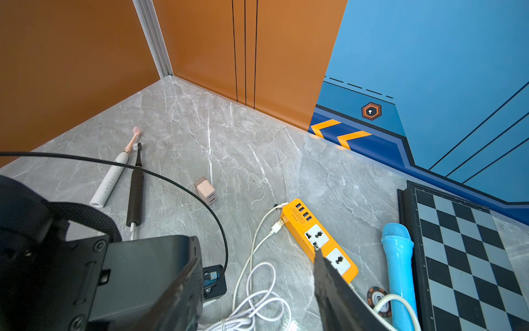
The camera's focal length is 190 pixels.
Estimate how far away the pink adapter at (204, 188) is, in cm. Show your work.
Real size ≈ 5.8 cm
Edge pixels: (197, 179), (214, 201)
Size in pixels = √((214 − 197)² + (201 − 179)²) = 28 px
Depth = focal length × real size ÷ size in pixels = 190 × 5.8 ÷ 28 = 39.4 cm
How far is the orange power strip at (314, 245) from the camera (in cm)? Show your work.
Real size ≈ 5.6 cm
Edge pixels: (306, 253), (329, 234)
Size in pixels = √((329 − 306)² + (253 − 234)²) = 30 px
Depth = focal length × real size ÷ size in pixels = 190 × 5.6 ÷ 30 = 35.5 cm
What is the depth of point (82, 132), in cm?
52.3
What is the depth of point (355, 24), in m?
0.374
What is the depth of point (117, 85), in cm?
62.9
